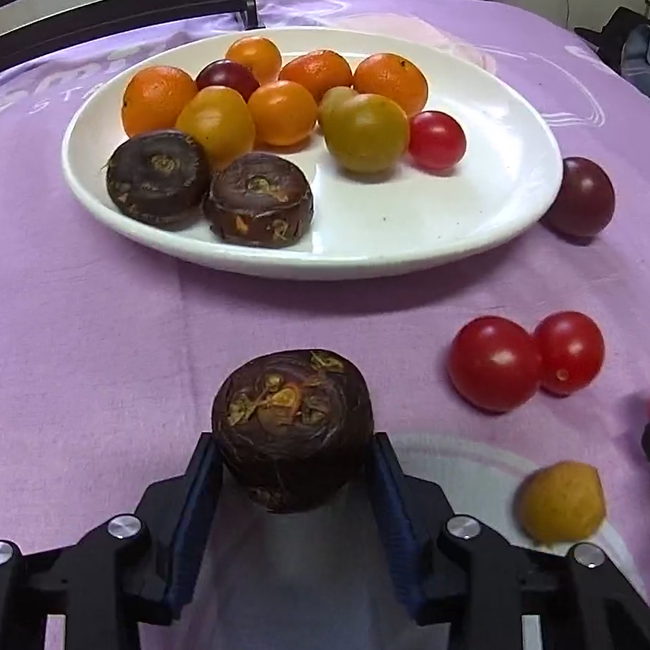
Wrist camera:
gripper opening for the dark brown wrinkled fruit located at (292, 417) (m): 0.041
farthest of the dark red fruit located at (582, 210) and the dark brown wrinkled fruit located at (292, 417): dark red fruit
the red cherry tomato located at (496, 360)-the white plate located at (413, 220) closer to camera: red cherry tomato
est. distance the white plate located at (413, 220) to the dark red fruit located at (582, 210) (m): 0.087
